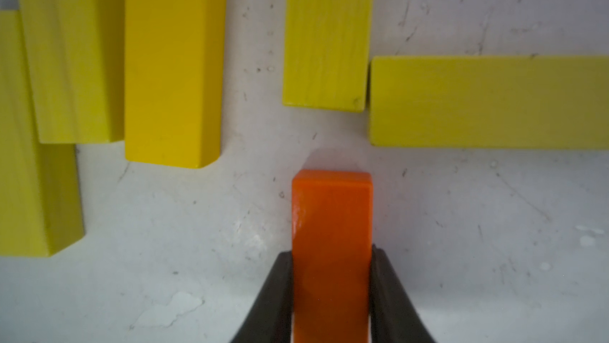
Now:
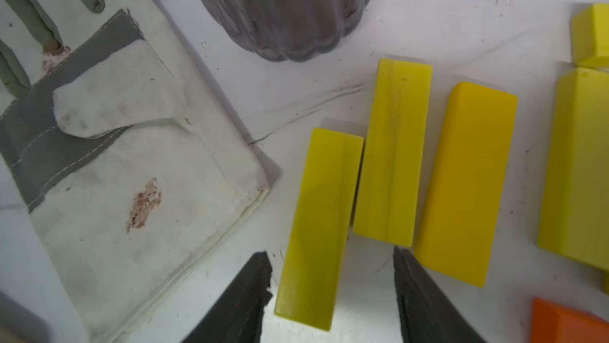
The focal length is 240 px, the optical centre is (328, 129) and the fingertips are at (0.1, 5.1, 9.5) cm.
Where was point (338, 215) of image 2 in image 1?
[15, 122]
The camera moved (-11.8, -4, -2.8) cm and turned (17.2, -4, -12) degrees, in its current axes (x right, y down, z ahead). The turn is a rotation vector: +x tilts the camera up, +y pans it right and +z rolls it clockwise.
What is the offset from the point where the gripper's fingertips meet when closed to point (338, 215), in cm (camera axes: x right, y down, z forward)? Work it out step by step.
Same point in image 1: (15, 122)
Lens distortion: small
With the camera's turn undone = (15, 122) rotated by (-17.2, 4, 12) degrees = (58, 133)
Disparity in x = 58 - 338 = -280 px
Pixels from centre = 58 - 328 = -270 px
Depth = (focal length * move right - pixels from centre * move ahead) / disparity = (240 * (-11.8) - (-270) * (-2.8)) / (-280) = (-2832 - 756) / (-280) = -3588 / (-280) = 12.8 cm
Right of the camera: about 0.5 cm
Down from the camera: about 4.3 cm
From the fingertips = (right, down, depth) - fingertips = (0.5, 4.3, 12.8) - (0.1, 5.1, 9.5) = (0.4, -0.8, 3.3) cm
Between the fingers? no
